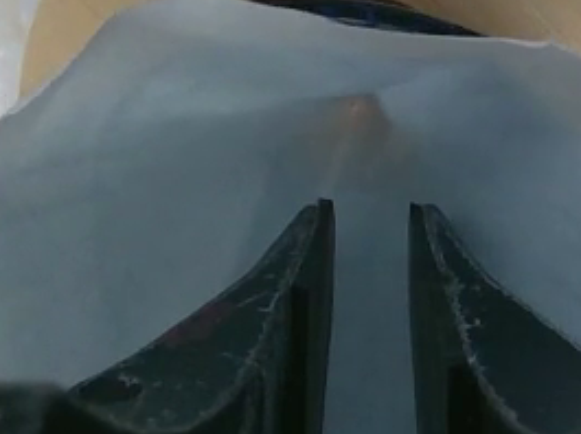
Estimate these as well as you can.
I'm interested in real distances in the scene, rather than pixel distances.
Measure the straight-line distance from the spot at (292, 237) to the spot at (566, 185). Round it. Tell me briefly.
I'd say 2 inches.
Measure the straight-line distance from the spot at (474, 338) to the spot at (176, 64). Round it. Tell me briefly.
I'd say 3 inches.
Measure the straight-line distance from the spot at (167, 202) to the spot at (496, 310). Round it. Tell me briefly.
I'd say 3 inches.
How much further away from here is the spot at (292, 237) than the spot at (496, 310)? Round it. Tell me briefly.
Close to 1 inch.
